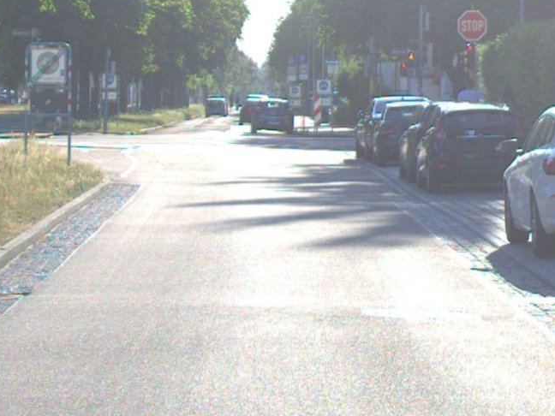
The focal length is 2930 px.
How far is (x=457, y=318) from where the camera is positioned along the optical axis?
20.2m

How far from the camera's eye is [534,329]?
19618 mm

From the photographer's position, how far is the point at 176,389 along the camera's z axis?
14.9 m

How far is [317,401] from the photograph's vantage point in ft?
46.6

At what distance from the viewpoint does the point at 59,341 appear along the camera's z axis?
1811cm

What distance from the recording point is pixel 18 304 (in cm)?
2170

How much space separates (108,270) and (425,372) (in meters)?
9.60

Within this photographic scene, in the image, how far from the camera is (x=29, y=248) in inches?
1082

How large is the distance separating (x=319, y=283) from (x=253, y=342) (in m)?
5.61

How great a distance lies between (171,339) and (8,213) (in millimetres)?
14404

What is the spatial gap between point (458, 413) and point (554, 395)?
1275 mm

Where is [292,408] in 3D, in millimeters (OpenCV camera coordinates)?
(72, 951, 14029)

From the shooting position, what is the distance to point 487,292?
23.4 metres

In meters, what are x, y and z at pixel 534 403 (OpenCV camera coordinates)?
(1.27, 0.96, 14.59)

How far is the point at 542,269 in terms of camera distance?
26.8 metres

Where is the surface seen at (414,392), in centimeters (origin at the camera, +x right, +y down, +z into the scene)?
(70, 93, 1500)
